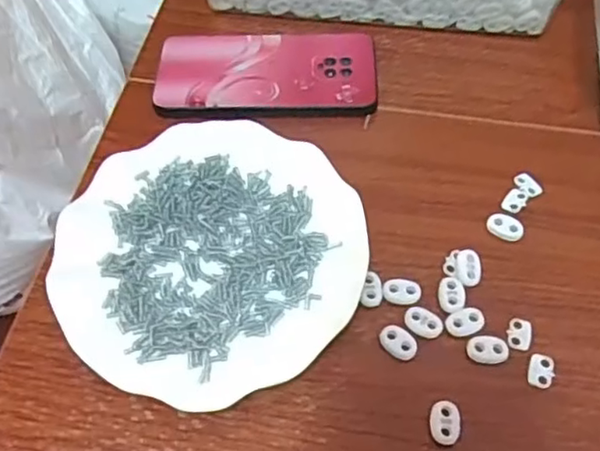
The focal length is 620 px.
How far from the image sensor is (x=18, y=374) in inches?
14.05

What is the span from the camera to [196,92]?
45.4cm

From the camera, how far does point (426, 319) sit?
364 millimetres

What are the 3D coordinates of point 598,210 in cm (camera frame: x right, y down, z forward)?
(19.8, -1.0, 41.2)

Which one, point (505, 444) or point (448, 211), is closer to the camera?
point (505, 444)

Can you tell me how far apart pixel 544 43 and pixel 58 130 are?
518 mm

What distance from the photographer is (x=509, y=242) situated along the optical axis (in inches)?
15.43

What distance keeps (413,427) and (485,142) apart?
20.5 centimetres

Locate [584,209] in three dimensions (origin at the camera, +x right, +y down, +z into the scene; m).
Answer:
(0.189, -0.011, 0.411)

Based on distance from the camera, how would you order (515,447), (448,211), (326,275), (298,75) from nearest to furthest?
(515,447)
(326,275)
(448,211)
(298,75)

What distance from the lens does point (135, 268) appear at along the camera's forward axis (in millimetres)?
383

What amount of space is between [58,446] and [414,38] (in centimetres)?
39.5

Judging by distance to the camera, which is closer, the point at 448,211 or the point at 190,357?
the point at 190,357

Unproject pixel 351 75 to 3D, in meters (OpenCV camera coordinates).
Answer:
(0.038, -0.111, 0.460)

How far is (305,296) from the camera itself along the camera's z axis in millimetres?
368

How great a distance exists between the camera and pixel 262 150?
418 mm

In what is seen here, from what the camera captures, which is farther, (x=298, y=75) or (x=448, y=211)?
(x=298, y=75)

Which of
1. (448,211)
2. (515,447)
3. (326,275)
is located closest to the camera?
(515,447)

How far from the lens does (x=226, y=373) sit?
337mm

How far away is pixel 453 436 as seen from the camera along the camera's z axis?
32.9 cm

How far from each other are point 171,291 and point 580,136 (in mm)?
300

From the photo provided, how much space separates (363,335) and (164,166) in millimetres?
172

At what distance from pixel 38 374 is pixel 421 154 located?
281 mm
